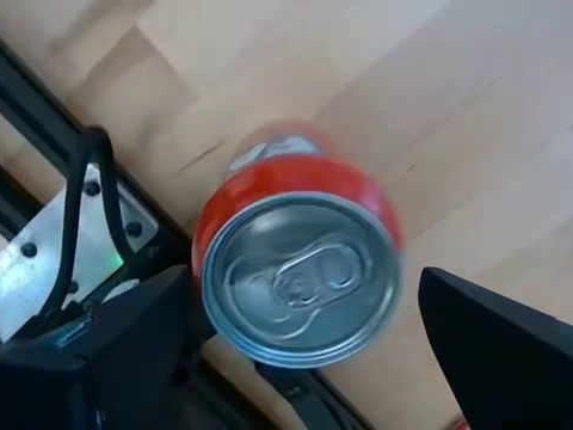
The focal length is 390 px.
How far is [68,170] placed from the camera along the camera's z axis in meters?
0.178

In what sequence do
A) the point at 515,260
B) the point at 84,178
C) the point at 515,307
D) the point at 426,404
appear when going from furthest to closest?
the point at 426,404, the point at 515,260, the point at 84,178, the point at 515,307

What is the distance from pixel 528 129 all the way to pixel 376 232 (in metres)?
0.164

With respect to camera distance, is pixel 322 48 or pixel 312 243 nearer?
pixel 312 243

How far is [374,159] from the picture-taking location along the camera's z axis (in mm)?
215

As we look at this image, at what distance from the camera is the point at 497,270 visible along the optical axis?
0.794ft

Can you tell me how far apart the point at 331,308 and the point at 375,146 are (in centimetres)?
13.0

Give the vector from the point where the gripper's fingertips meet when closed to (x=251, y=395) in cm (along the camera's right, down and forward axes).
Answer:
(-2.5, 9.8, 14.0)

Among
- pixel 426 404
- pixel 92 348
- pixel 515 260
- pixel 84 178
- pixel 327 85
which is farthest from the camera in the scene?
pixel 426 404

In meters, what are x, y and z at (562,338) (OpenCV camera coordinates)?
(0.047, 0.021, 0.068)

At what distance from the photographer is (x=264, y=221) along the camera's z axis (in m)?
0.097

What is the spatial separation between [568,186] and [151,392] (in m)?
0.243

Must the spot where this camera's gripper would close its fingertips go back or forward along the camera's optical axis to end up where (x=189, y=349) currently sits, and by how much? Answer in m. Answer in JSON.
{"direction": "forward", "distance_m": 0.062}

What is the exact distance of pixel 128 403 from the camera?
0.069 meters

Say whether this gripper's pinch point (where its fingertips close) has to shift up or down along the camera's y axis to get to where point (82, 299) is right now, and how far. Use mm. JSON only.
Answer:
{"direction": "down", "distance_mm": 24}

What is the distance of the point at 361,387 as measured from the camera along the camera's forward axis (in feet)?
0.879

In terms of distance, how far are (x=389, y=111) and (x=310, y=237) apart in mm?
132

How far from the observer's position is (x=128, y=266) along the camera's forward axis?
7.57 inches

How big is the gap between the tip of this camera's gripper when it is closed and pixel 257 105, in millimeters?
122

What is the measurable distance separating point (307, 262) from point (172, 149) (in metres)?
0.135

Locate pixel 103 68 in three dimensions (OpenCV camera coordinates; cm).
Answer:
(-9.4, -7.5, 19.2)

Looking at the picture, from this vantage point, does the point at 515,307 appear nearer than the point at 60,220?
Yes

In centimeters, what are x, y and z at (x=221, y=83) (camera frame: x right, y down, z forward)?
(-3.4, -6.8, 19.7)

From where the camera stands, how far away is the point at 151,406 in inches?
3.18

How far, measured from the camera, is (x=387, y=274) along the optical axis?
10.3 cm

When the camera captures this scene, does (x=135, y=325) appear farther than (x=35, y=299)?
No

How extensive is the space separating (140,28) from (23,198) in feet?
0.354
